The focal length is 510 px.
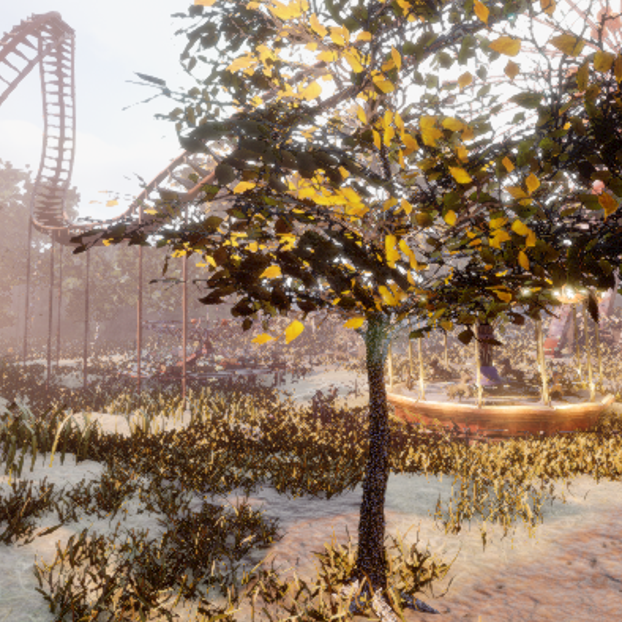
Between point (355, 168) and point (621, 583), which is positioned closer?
point (355, 168)

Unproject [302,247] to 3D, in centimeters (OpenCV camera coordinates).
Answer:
(-6, -38, 285)

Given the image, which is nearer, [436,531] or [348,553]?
[348,553]

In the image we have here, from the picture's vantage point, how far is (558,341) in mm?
49816

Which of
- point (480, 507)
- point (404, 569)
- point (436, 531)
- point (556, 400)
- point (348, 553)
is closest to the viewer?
point (404, 569)

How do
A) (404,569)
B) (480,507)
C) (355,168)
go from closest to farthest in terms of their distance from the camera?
1. (355,168)
2. (404,569)
3. (480,507)

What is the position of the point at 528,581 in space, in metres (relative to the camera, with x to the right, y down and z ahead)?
(2.38, 2.95, 6.14)

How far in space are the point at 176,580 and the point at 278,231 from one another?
11.9 ft

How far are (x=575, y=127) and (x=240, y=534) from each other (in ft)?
20.0

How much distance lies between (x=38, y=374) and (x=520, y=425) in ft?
97.8

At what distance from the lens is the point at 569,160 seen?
4.07 meters

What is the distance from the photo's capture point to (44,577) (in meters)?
5.30

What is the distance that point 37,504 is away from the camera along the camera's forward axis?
692 cm

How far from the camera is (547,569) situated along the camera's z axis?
6.43m

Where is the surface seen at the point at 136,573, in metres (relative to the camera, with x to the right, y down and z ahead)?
(-1.75, 2.56, 5.21)

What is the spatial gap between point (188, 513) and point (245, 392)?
2203 cm

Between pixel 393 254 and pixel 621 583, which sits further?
pixel 621 583

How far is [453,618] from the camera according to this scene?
17.7 feet

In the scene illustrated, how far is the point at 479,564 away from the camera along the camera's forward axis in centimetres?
652

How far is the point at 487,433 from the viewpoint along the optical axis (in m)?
16.7

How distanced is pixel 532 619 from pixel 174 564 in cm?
376

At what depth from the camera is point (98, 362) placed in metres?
43.4

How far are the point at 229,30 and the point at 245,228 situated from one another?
2.20 m
